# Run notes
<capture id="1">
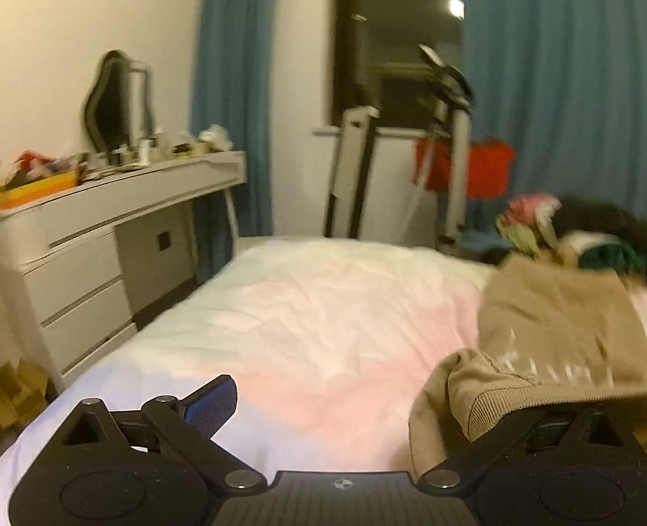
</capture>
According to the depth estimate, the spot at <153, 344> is 0.347 m from the camera.
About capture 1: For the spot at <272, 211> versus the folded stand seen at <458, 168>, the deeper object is the spot at <272, 211>.
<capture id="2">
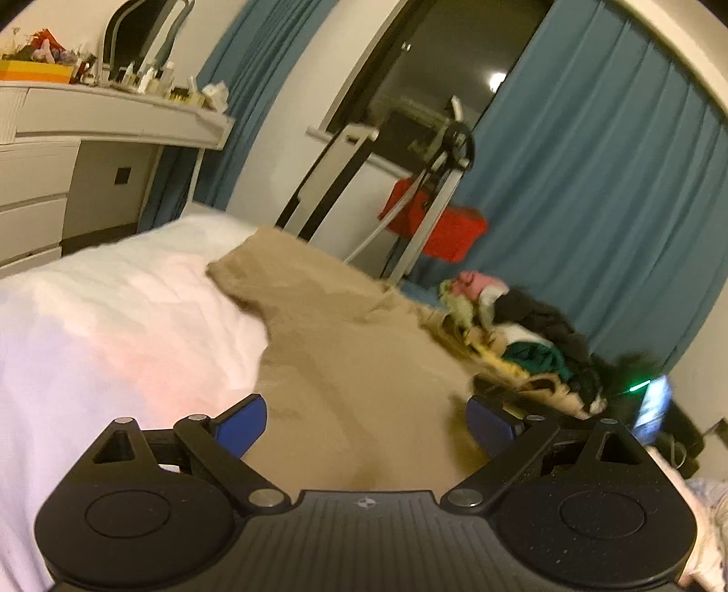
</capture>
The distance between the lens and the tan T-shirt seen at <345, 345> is 0.354 m.
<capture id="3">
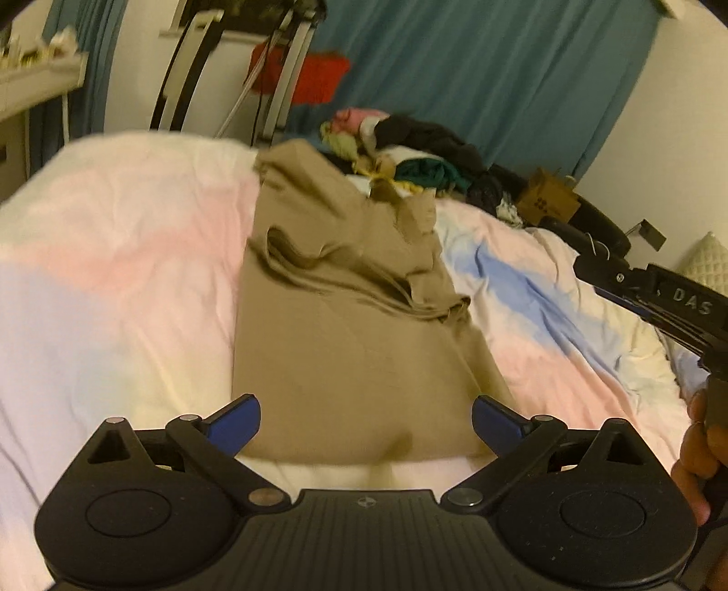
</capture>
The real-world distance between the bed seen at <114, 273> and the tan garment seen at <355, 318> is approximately 0.226 m.
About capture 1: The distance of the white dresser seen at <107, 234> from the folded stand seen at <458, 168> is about 1.091 m.
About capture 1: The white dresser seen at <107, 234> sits 0.927 m from the camera.
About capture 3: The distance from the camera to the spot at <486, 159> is 1.526 m.
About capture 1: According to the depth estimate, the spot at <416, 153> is 1.190 m from the camera.
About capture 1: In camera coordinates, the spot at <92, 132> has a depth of 1.136 m.
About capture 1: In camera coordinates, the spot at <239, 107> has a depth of 1.680 m.
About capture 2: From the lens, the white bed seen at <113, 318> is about 0.225 m away.
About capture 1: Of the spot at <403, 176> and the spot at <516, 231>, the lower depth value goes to the spot at <516, 231>.
